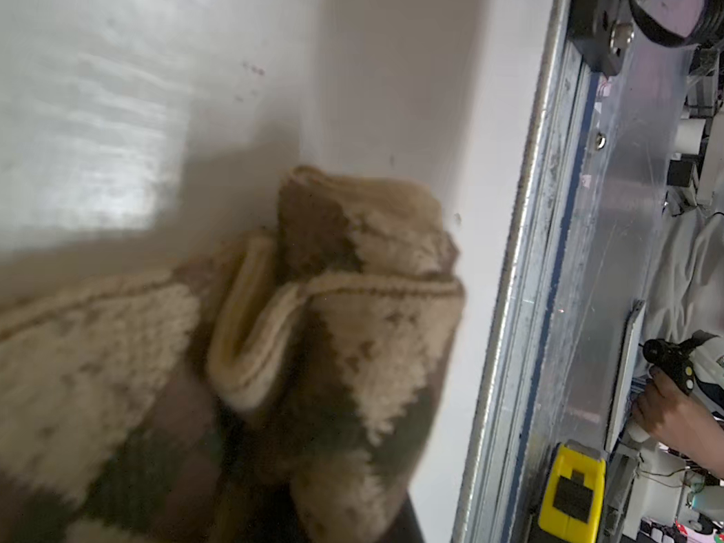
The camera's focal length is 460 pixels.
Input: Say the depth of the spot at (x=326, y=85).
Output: about 8.2 cm
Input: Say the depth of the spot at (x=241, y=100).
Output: about 6.8 cm
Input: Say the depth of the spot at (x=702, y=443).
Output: about 81.2 cm
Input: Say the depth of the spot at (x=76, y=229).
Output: about 5.5 cm
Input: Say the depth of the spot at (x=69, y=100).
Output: about 5.0 cm
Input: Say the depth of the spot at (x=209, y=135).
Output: about 6.6 cm
